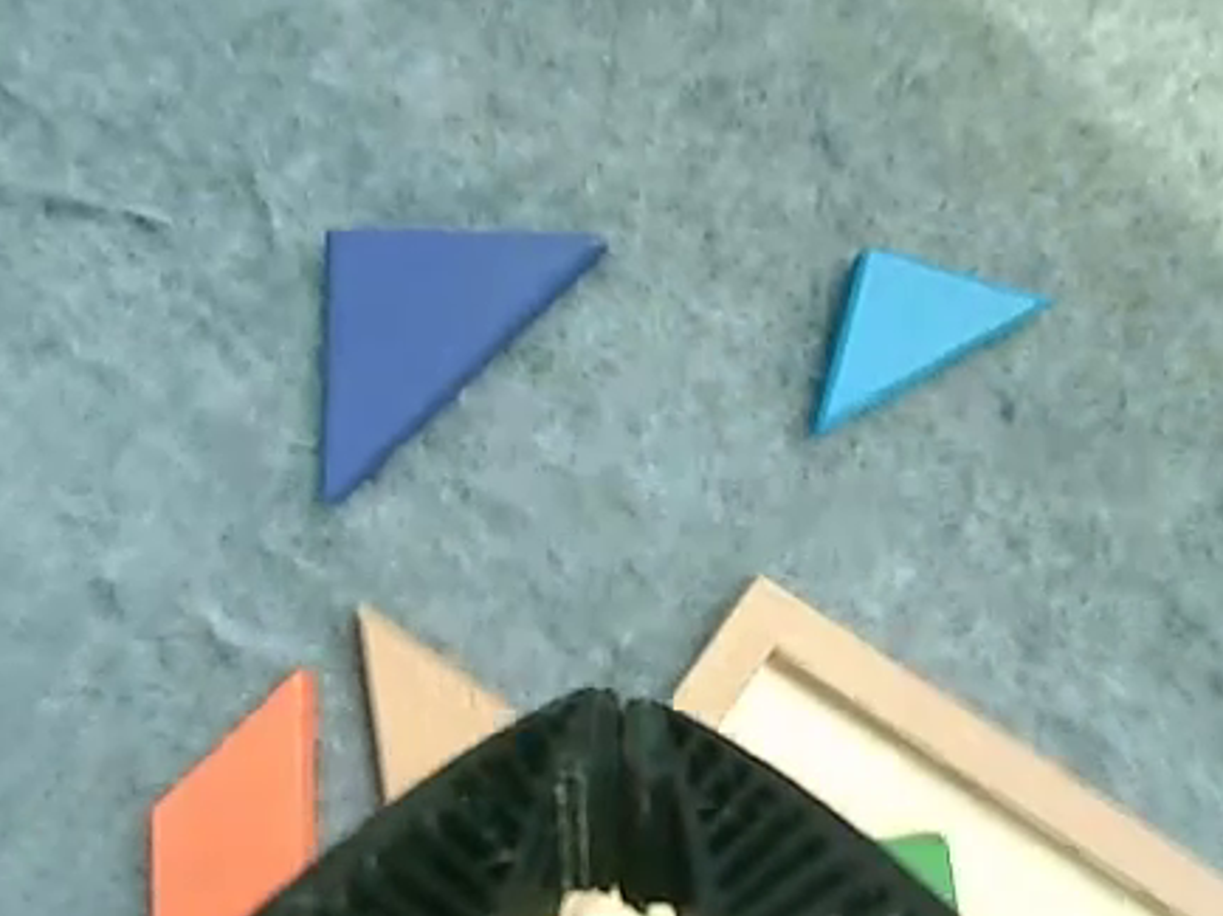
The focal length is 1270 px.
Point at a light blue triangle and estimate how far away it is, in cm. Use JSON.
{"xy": [905, 331], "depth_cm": 21.7}
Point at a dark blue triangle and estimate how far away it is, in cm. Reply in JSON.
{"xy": [426, 331], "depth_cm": 21.4}
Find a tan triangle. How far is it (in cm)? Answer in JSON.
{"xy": [424, 697], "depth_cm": 21.3}
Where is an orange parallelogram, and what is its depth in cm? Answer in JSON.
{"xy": [229, 827], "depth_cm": 21.1}
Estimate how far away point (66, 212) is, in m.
0.221
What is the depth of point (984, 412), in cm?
22.7
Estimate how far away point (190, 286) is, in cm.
22.1
